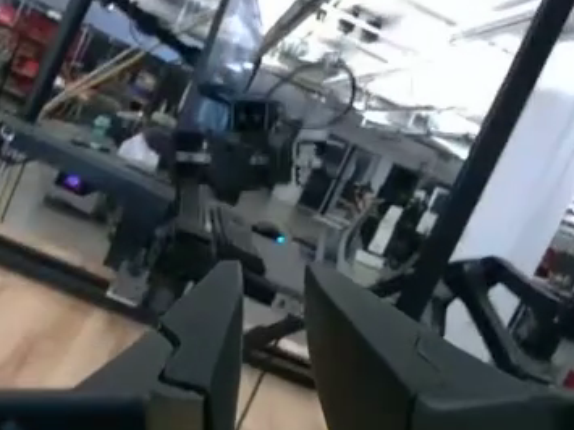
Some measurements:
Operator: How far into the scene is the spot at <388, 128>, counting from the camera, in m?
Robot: approximately 5.08 m
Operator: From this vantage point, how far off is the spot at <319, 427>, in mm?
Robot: approximately 755 mm
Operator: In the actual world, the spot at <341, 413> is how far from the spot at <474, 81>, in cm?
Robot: approximately 535 cm
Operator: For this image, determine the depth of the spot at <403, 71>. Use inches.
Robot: approximately 199 in
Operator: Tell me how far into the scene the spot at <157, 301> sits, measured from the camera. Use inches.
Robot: approximately 32 in
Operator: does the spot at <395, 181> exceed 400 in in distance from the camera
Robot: no
